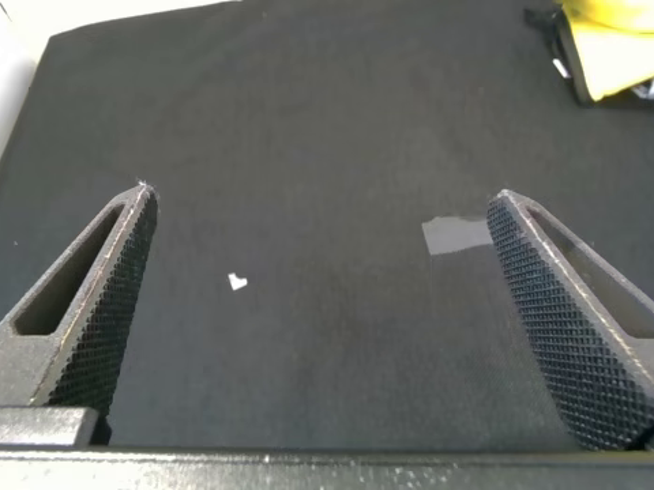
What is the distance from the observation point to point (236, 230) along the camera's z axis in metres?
0.363

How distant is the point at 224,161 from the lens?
0.419m

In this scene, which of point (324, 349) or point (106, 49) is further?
point (106, 49)

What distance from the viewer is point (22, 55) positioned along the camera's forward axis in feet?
1.756

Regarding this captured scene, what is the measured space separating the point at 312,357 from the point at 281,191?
159 mm

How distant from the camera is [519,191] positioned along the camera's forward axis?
37.8 centimetres

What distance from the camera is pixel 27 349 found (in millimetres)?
69

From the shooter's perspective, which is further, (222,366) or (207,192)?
(207,192)

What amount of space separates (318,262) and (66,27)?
1.734 ft

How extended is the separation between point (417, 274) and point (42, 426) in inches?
11.55

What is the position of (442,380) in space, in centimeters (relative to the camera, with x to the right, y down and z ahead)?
(7.1, 8.5, 28.3)

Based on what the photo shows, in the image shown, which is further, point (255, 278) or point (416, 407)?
point (255, 278)

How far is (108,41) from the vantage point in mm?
582

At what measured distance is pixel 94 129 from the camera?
1.511 feet

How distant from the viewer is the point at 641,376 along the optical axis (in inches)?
3.00

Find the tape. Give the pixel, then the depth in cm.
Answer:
(457, 234), 35.3 cm

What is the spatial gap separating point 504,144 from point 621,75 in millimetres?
115

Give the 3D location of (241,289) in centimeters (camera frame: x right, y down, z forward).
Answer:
(-6.5, 3.3, 32.9)

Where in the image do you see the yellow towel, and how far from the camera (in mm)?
(638, 42), 418 mm
